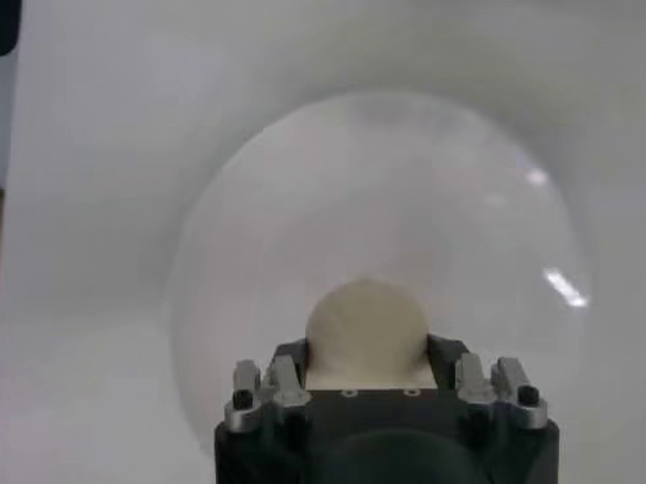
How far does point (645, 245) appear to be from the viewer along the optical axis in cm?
36.0

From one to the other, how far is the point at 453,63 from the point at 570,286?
198mm

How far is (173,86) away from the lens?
0.977ft

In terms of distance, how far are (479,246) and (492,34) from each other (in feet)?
0.547

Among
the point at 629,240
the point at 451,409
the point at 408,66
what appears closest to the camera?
the point at 451,409

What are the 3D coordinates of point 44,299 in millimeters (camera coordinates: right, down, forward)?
(-179, 37, 288)

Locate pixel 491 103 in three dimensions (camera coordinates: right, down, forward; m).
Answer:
(0.133, -0.109, 0.334)

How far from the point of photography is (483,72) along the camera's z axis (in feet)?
1.092

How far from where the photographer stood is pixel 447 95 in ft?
1.077

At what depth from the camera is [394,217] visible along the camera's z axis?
31.8 cm

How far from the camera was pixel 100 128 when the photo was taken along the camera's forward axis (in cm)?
29.1

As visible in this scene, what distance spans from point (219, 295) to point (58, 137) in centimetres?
14.3

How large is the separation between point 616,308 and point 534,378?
0.099 meters

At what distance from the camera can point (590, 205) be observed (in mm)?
350

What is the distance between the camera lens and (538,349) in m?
0.339

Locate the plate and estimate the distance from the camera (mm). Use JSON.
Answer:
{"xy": [374, 197], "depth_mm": 315}

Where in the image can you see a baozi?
(365,326)

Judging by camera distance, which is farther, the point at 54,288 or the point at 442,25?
the point at 442,25

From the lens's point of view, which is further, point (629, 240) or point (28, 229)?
point (629, 240)
